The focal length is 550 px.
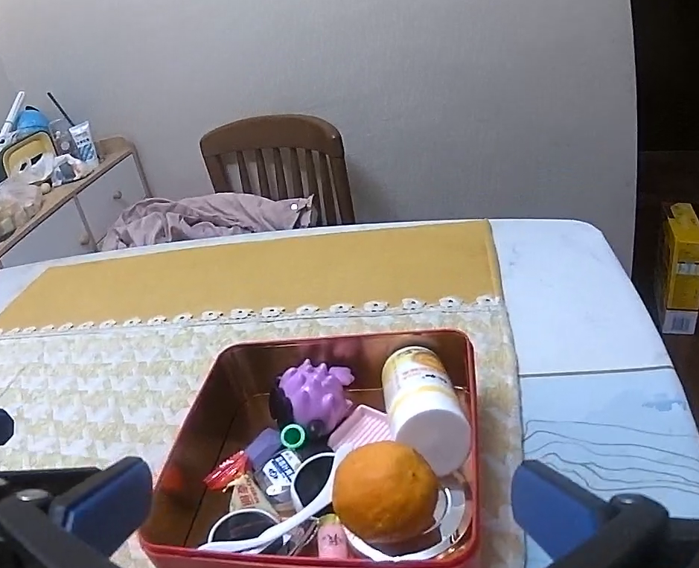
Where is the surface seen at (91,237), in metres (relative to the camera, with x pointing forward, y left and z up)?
(1.192, 0.598, 0.117)

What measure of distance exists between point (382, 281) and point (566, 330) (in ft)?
0.637

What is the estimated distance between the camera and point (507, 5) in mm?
1095

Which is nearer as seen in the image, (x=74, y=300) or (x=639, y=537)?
(x=639, y=537)

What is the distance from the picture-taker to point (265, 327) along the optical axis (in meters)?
0.534

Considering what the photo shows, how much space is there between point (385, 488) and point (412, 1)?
1.151 metres

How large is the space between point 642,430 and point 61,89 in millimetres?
1544

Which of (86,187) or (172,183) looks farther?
(172,183)

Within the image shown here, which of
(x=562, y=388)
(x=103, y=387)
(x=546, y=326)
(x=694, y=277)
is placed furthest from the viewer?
(x=694, y=277)

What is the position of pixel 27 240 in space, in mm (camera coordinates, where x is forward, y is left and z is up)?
(983, 644, 101)

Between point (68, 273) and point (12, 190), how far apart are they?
0.415 m

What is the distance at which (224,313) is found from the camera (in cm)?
57.1

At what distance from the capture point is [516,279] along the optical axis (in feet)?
1.732

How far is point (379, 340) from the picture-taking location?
388 millimetres

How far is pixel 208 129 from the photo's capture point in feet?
4.437

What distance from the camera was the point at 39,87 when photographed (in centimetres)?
132.1

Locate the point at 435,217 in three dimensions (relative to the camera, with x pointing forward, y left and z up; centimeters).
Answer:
(138.8, -21.8, 17.1)

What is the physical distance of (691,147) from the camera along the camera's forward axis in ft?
8.399

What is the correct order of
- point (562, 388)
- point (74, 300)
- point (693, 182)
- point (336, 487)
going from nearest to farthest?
point (336, 487), point (562, 388), point (74, 300), point (693, 182)

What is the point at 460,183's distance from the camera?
1.336m

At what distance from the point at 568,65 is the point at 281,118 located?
2.214ft

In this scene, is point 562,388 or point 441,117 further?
point 441,117

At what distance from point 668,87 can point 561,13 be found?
1.836m
